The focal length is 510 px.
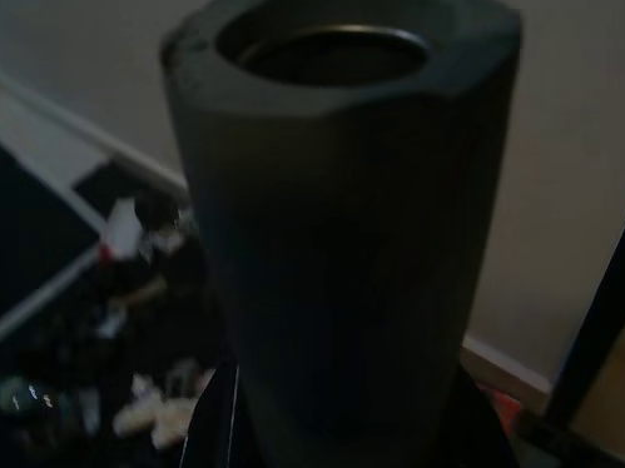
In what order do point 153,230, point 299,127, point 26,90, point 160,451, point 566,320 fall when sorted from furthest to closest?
point 26,90 > point 153,230 > point 160,451 > point 566,320 > point 299,127

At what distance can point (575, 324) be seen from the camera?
15.34 inches

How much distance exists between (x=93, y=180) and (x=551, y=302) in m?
0.695

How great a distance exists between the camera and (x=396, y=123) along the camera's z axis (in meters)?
0.041

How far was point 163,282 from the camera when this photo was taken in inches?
25.42

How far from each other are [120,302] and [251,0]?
0.637 metres

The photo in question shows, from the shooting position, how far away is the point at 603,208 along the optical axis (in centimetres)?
31.3

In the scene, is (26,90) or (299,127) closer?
(299,127)

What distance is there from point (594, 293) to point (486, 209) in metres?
0.354

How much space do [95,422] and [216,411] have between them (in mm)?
549

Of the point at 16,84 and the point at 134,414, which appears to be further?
the point at 16,84

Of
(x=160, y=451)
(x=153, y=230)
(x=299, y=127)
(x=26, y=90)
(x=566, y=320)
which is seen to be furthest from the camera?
(x=26, y=90)

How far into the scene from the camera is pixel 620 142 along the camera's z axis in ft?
0.919

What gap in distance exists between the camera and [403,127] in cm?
4.1

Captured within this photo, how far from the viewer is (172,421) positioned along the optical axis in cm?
50.5

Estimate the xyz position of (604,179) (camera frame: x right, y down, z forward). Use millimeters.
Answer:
(166, -31, 300)

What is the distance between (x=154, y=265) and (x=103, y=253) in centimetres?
8.7

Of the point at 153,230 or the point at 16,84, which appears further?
the point at 16,84

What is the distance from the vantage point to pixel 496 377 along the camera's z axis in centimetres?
47.3

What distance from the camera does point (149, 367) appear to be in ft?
1.872

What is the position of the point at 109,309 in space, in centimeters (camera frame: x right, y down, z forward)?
(-25.6, 9.6, 63.1)

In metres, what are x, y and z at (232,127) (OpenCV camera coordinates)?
(-0.007, -0.009, 0.042)

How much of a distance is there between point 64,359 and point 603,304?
0.553 meters
